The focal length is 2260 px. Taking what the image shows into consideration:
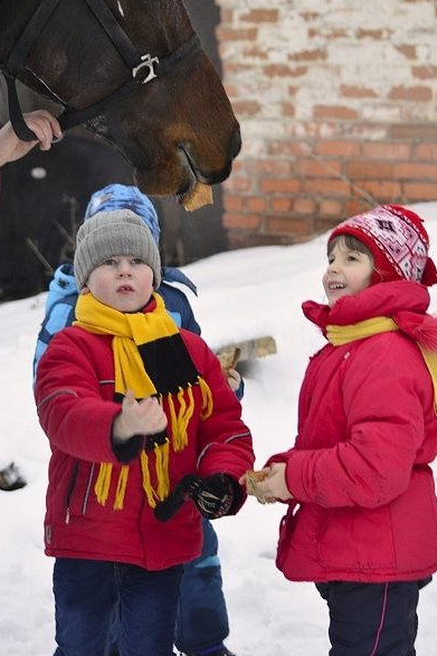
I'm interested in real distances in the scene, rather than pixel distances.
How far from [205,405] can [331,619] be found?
55 cm

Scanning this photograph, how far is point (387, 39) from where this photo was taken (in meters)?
11.5

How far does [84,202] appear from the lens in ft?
41.7

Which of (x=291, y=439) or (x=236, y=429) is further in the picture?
(x=291, y=439)

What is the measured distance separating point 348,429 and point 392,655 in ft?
1.51

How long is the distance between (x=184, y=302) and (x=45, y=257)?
701cm

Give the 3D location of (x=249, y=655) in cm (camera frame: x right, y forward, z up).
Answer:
(9, 629, -91)

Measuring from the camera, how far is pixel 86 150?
12.6m

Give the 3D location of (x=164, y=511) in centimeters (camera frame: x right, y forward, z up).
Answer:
(-11, 464, -38)

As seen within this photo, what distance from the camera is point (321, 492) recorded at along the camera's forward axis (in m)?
4.37

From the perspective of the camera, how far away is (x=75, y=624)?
4.79 metres

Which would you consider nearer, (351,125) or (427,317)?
(427,317)

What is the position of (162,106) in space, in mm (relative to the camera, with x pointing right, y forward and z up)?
(-125, 5051, 496)

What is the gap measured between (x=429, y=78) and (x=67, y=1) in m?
6.81

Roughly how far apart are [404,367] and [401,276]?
0.94ft

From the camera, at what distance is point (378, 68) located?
37.9ft

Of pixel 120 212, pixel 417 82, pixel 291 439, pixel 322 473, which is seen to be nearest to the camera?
pixel 322 473

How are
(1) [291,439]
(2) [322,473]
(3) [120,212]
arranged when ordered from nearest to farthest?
(2) [322,473]
(3) [120,212]
(1) [291,439]

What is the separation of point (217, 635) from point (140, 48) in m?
1.83

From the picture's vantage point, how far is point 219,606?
20.0ft

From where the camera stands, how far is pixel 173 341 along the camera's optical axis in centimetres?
482

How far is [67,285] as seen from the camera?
5.87 meters

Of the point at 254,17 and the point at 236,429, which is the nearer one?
the point at 236,429
